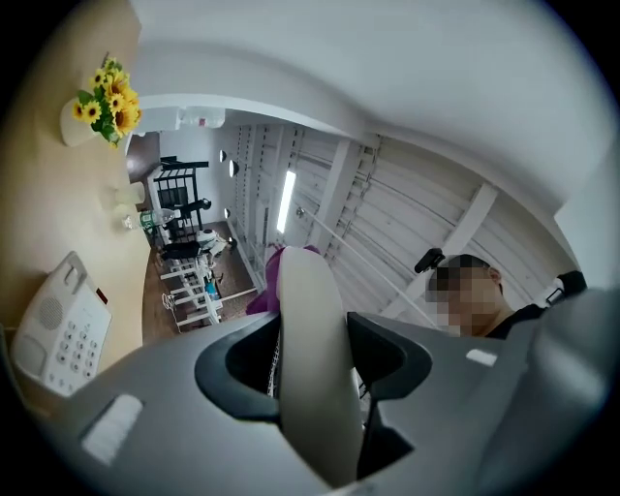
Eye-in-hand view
Input: Find the handset and give the pixel. Answer null if you can't see it.
Output: (x=312, y=368)
Input: How far away does pixel (x=371, y=227) sit from the point where this was shot? I need it in m.
Output: 2.04 meters
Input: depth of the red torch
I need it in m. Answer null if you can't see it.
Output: null
Input: i need the depth for pixel (x=344, y=192)
I need it in m.
Output: 2.10 meters
